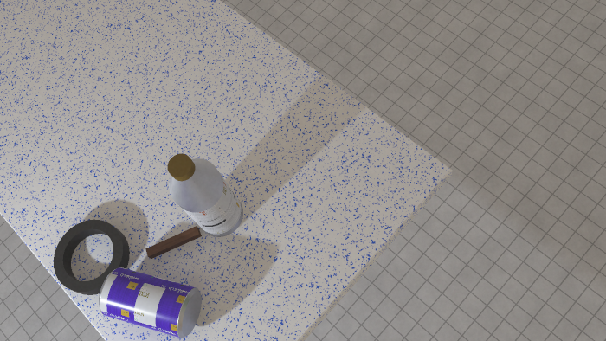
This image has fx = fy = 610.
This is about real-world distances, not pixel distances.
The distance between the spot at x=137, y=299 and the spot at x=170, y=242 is 4 inches.
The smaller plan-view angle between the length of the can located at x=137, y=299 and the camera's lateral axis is 15°.
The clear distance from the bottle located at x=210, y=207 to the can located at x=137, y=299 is 3 inches.
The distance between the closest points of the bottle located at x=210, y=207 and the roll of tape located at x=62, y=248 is 4 inches.
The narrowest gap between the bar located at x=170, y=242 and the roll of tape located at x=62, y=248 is 1 inch.
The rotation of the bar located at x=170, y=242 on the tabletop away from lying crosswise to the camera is 23°.
